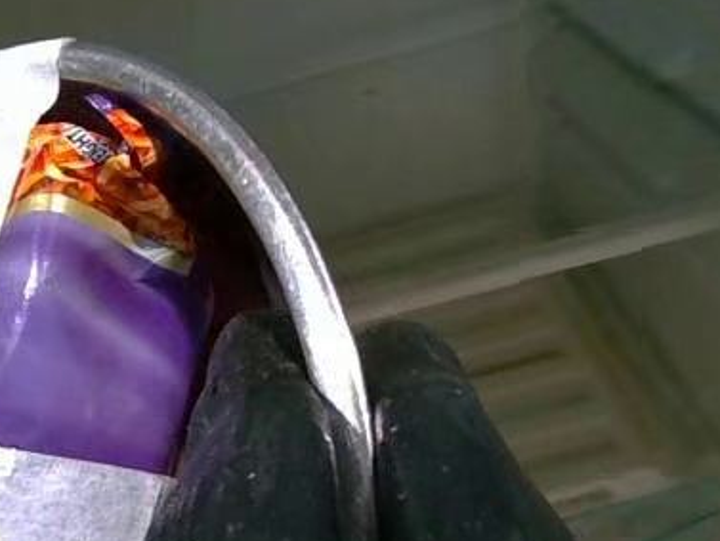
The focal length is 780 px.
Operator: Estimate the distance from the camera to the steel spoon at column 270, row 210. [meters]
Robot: There isn't a steel spoon in this view.
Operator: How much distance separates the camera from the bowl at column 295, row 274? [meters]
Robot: ~0.083m.
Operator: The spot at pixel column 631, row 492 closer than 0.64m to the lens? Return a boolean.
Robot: True
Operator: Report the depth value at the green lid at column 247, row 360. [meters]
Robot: I can't see the green lid here.
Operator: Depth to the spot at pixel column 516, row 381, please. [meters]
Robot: ~0.445m.
